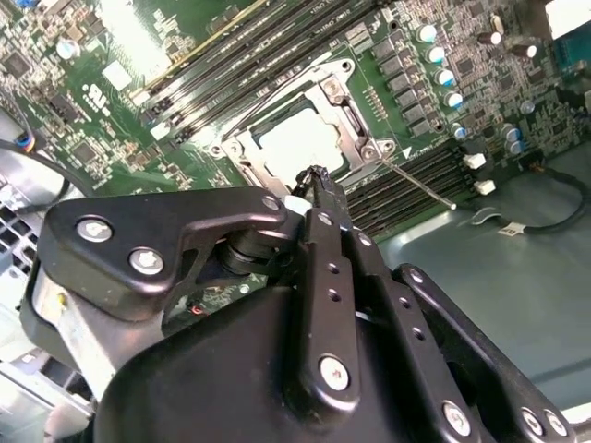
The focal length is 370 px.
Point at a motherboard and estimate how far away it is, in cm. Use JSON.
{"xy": [150, 96], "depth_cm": 21.2}
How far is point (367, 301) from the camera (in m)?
0.102
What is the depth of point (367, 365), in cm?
8.0
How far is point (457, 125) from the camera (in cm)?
22.5
